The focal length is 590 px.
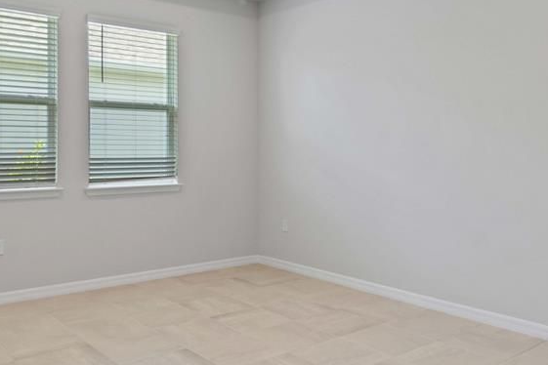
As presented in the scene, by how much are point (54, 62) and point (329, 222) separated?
2.57 meters

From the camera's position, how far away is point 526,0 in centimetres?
365

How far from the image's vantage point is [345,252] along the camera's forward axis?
4.94 m

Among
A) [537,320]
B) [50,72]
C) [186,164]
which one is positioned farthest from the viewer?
[186,164]

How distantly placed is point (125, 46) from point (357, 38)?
1.91 meters

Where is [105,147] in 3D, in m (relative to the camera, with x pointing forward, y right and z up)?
(4.77, -1.37, 0.29)

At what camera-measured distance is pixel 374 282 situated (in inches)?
185

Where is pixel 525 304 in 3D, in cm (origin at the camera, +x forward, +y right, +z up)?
(375, 156, -76)

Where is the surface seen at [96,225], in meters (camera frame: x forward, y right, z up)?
(4.73, -1.43, -0.35)

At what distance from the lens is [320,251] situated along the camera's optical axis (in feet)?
17.0

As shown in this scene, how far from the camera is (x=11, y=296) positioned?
4287mm

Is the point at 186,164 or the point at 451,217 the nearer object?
the point at 451,217

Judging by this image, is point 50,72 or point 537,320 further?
point 50,72

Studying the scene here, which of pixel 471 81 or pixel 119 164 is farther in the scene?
pixel 119 164

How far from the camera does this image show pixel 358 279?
4819 millimetres

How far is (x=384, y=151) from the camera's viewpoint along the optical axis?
4572 millimetres

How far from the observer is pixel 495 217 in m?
3.88

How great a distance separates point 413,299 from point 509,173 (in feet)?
3.89

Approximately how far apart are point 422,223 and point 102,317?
2334 millimetres

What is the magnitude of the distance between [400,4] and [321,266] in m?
2.27

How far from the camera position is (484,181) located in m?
3.92

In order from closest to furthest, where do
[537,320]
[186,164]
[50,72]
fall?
1. [537,320]
2. [50,72]
3. [186,164]

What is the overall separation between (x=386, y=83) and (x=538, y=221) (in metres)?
1.52
